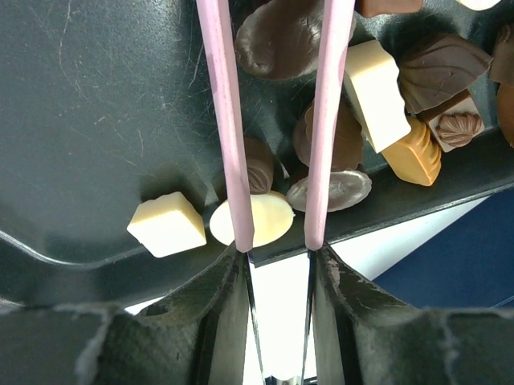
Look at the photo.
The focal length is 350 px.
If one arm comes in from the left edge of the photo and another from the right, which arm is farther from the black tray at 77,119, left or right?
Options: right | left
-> right
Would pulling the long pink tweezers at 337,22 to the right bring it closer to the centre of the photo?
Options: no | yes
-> no
